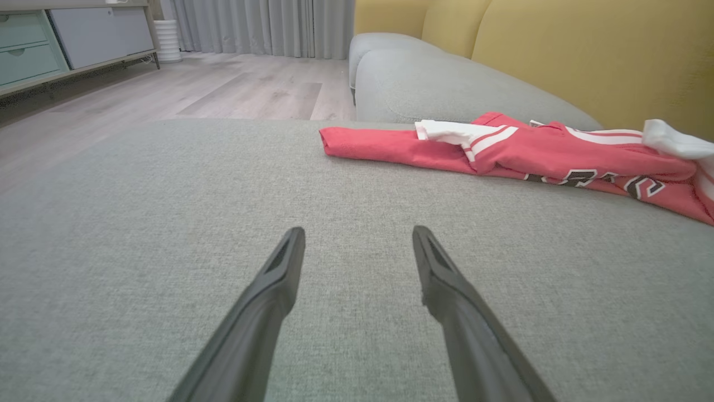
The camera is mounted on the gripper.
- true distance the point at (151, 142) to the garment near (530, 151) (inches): 16.3
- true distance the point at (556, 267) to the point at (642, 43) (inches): 31.6
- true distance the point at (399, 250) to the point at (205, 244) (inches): 5.2
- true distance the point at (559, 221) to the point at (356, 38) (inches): 100.4
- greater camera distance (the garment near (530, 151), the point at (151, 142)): point at (151, 142)
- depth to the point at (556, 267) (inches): 7.2
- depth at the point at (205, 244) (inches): 7.3
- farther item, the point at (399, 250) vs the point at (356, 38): point at (356, 38)
